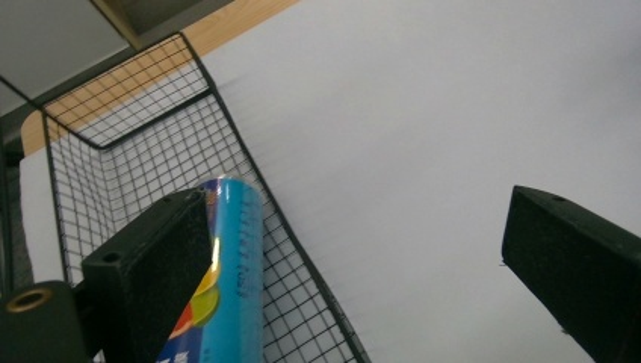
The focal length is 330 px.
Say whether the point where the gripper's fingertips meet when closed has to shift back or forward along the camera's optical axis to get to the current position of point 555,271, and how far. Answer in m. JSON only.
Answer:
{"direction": "back", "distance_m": 0.036}

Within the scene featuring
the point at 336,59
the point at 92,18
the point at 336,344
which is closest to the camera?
the point at 336,344

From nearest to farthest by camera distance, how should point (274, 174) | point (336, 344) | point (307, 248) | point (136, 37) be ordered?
point (336, 344)
point (307, 248)
point (274, 174)
point (136, 37)

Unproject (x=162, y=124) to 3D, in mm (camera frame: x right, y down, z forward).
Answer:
(-173, -62, 358)

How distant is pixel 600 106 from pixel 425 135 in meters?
0.149

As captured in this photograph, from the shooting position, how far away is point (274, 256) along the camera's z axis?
0.900 ft

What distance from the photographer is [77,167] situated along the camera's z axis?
34.9 centimetres

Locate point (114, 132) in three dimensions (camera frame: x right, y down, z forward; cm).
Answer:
(-23.0, -5.5, 36.3)

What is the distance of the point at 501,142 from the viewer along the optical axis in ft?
0.928

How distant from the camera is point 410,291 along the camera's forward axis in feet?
0.809

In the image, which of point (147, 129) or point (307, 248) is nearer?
point (307, 248)

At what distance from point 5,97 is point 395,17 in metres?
1.604

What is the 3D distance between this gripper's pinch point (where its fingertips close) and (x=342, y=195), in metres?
0.175

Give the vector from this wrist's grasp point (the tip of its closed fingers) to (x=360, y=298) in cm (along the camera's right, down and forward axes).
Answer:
(2.1, 8.2, 13.7)

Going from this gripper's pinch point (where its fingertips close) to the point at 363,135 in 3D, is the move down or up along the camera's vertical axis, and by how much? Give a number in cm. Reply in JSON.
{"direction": "up", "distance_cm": 5.1}

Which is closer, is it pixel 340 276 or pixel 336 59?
pixel 340 276

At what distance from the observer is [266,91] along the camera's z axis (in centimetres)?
35.2

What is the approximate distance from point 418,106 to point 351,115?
0.209 ft

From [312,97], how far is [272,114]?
0.044 m

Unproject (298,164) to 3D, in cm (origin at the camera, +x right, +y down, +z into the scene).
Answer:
(-2.1, -1.7, 30.9)

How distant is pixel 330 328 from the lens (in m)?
0.242

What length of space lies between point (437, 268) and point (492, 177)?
9.0 centimetres

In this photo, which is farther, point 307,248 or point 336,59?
point 336,59

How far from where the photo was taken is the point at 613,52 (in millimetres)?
300

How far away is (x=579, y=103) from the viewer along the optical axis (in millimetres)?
285

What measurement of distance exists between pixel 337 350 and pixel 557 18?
1.226 feet

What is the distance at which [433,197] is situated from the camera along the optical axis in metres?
0.274
